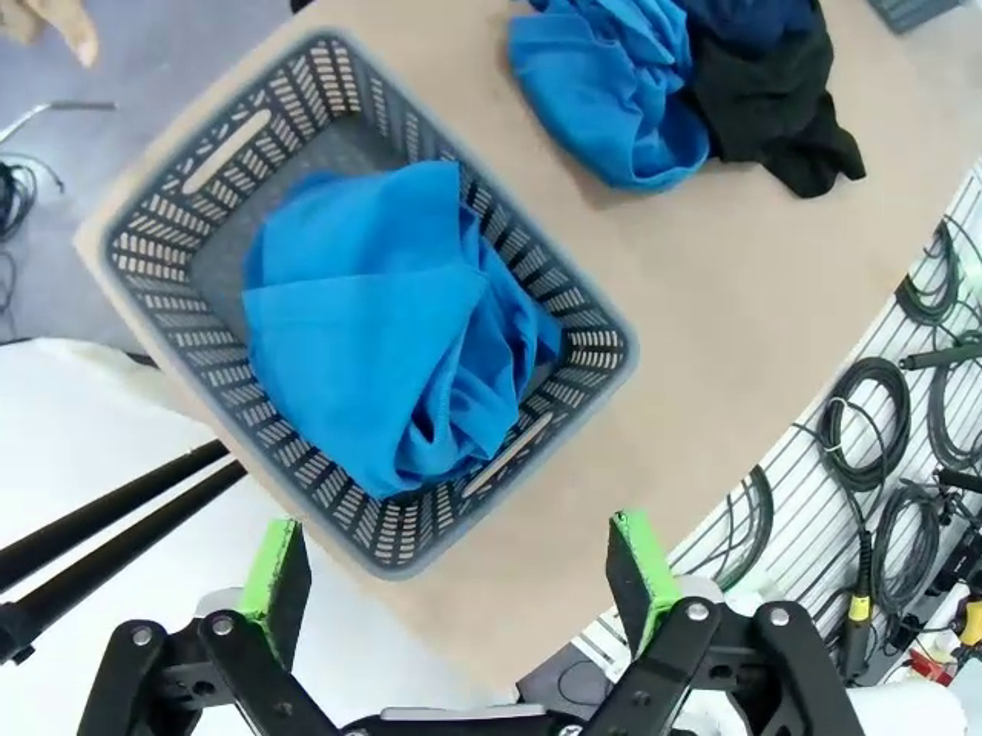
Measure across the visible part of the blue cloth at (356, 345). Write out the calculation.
Physical size ≈ 17.4 cm
Edges: (272, 399), (497, 255)
Apparent size = √((497 − 272)² + (399 − 255)²) = 267 px
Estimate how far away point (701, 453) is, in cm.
47.4
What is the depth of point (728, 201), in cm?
46.1
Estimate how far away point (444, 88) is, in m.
0.431
